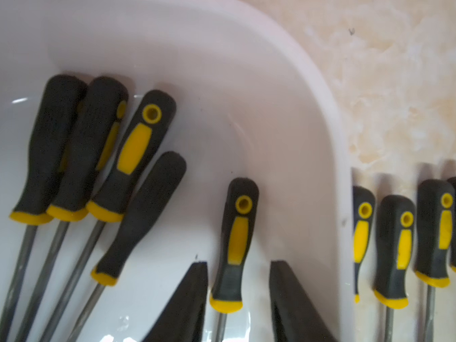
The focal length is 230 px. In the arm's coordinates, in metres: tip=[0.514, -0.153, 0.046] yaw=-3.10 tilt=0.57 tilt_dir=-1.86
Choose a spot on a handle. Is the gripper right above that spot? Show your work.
Handle: pixel (64, 92)
Going straight down, the gripper lands at: (232, 260)
Offset right in the image ≈ -0.073 m
Offset up in the image ≈ 0.072 m
Image right, in the arm's axes = (cos(yaw), sin(yaw)) = (cos(-3.10), sin(-3.10)) = (-0.999, -0.042)
Image up, in the arm's axes = (-sin(yaw), cos(yaw)) = (0.042, -0.999)
Move = offset right × image right + offset up × image up = -0.073 × (-0.999, -0.042) + 0.072 × (0.042, -0.999) = (0.076, -0.069) m
New position = tip + move = (0.514, -0.153) + (0.076, -0.069) = (0.590, -0.222) m
Length of the move = √(0.076² + (-0.069)²) = 0.103 m
Lined up (within 0.02 m)? 0.103 ≥ 0.02, so no
